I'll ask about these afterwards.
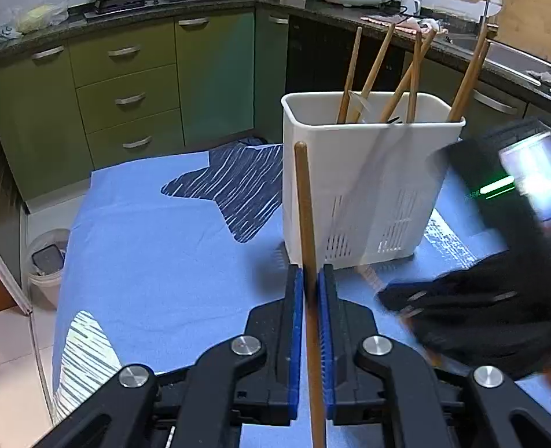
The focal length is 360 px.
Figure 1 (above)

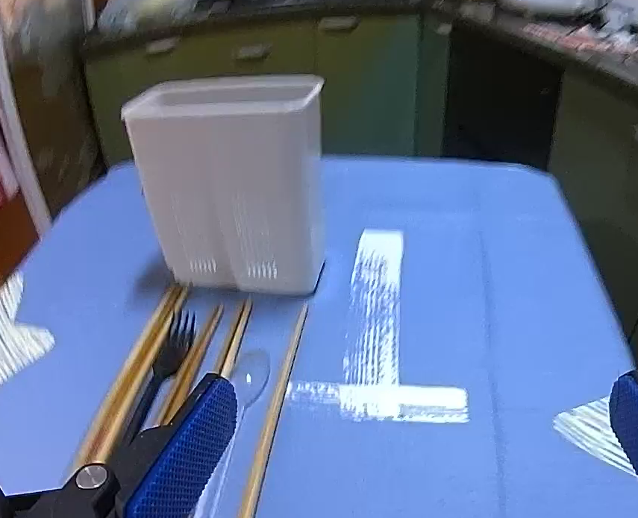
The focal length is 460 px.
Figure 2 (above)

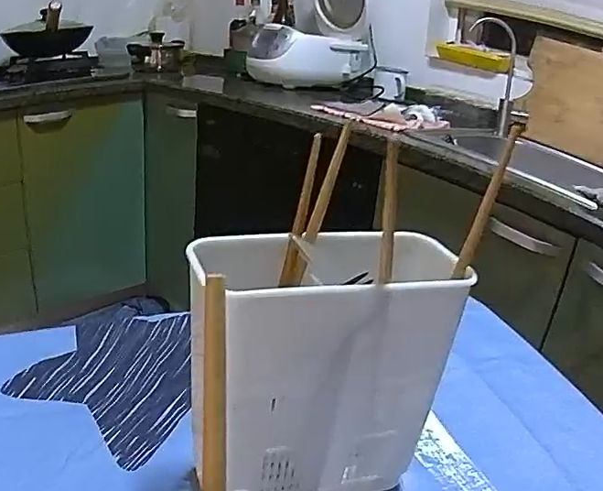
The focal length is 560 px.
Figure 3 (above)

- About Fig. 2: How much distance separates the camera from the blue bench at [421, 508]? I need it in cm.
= 23.0
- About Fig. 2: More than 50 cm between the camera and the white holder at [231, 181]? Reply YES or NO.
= NO
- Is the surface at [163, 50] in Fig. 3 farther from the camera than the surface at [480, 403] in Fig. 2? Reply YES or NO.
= YES
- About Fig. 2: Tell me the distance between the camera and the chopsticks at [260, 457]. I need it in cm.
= 26.6
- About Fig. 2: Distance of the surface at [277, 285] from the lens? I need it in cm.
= 36.3
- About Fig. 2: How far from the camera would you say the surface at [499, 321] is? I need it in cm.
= 33.7
